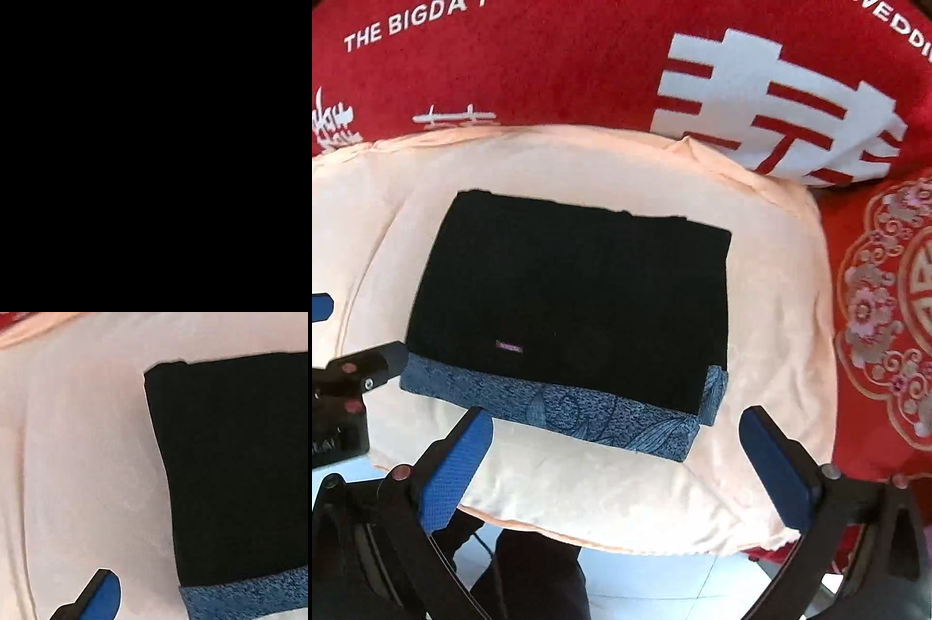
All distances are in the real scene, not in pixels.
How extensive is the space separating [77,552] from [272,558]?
0.20 metres

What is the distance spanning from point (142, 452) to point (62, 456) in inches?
3.65

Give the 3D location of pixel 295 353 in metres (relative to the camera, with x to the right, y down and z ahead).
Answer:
(0.115, -0.098, 0.239)

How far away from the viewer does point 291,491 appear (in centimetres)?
21.1

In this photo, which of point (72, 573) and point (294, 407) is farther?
point (72, 573)

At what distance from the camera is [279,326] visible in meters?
0.32

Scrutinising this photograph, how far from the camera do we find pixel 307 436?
21.8 centimetres

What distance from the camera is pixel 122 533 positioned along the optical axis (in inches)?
12.28

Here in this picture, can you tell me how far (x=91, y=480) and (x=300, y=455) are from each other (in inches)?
8.23

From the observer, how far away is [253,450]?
227 millimetres

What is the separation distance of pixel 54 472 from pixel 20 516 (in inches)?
2.62

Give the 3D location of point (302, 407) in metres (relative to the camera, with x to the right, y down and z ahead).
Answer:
(0.113, -0.047, 0.224)

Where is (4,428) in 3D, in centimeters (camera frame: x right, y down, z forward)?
(-19.1, -4.9, 37.2)

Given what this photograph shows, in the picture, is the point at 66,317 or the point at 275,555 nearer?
the point at 275,555

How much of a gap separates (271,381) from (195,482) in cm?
10.1

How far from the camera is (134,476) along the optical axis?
321mm

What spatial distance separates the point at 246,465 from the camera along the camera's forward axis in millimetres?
226

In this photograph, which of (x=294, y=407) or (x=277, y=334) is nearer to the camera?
(x=294, y=407)

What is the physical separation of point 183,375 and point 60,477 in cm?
17.4

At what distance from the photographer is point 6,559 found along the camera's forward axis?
33.6 centimetres

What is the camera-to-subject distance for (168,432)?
251mm
